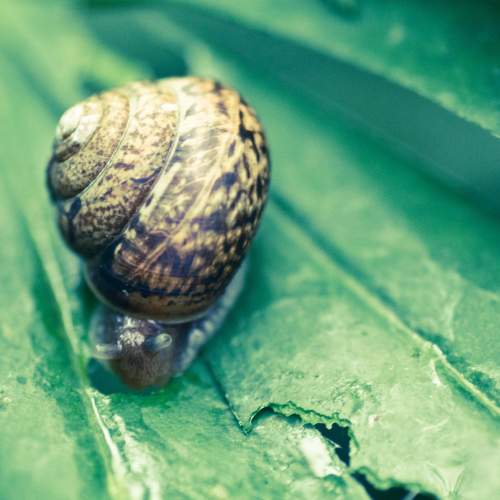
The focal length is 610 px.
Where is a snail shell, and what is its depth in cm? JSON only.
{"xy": [159, 197], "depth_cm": 4.5}
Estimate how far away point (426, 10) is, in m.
0.048
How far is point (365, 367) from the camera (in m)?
0.042
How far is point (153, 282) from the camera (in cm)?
4.5
